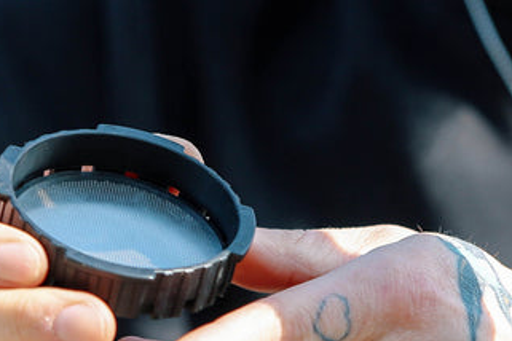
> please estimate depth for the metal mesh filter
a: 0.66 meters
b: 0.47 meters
b
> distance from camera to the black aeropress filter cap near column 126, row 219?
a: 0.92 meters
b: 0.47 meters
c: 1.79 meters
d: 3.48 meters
b
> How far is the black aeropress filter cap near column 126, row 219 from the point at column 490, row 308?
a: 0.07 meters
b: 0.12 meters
b
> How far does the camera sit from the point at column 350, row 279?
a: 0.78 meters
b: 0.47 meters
b
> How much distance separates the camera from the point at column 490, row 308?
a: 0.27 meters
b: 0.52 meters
b
